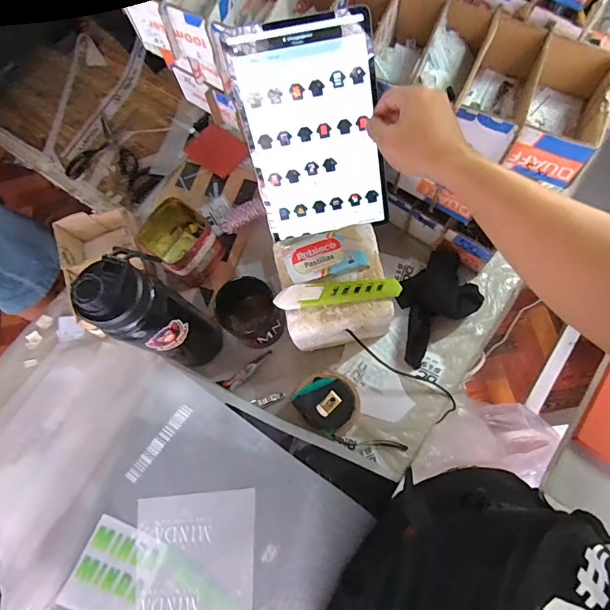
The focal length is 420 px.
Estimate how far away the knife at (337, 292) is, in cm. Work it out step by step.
Edge pixels: (273, 299), (401, 286)
Actual size across the view ~ 16.4 cm
Size in pixels = sqrt((401 - 273)**2 + (299 - 286)**2) = 129 px
Depth = focal length * actual size / size in pixels = 420 * 16.4 / 129 = 53.4 cm
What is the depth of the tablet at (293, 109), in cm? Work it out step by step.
Edge pixels: (293, 18), (333, 231)
Actual size across the view ~ 26.5 cm
Size in pixels = sqrt((333 - 293)**2 + (231 - 18)**2) = 217 px
Depth = focal length * actual size / size in pixels = 420 * 26.5 / 217 = 51.3 cm
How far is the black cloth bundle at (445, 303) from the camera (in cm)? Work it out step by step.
Edge pixels: (404, 360), (478, 287)
Actual size across the view ~ 15.4 cm
Size in pixels = sqrt((478 - 404)**2 + (360 - 287)**2) = 104 px
Depth = focal length * actual size / size in pixels = 420 * 15.4 / 104 = 62.2 cm
